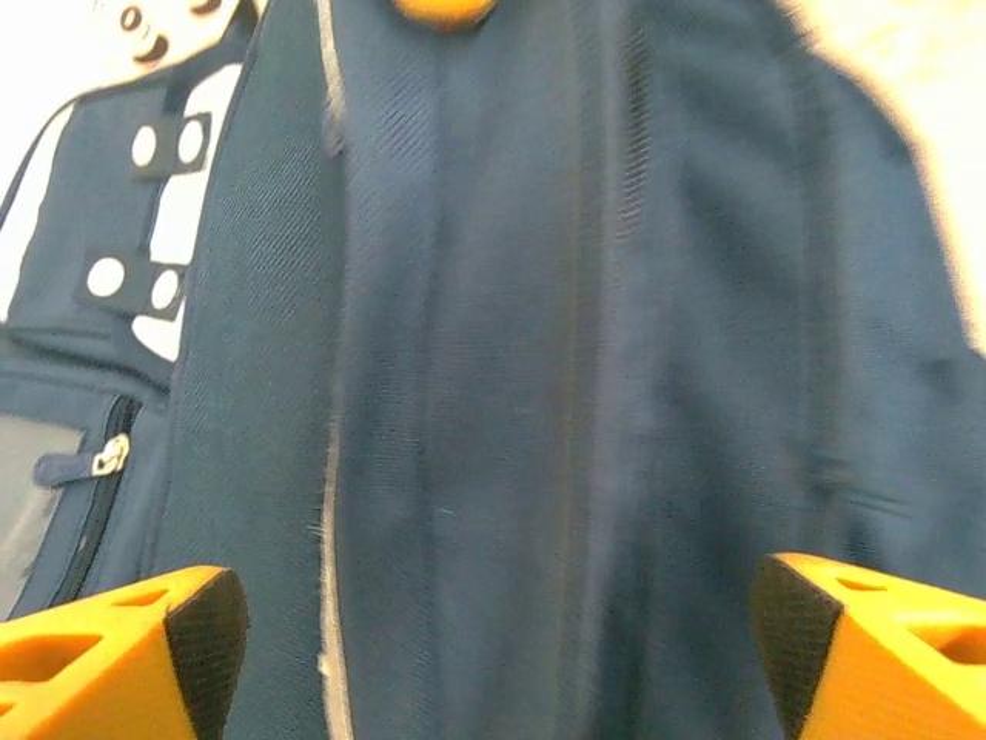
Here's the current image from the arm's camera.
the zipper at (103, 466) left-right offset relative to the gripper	152 millimeters left
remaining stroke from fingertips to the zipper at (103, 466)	122 millimeters
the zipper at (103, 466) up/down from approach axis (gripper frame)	65 millimeters down
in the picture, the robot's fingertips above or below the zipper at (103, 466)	below
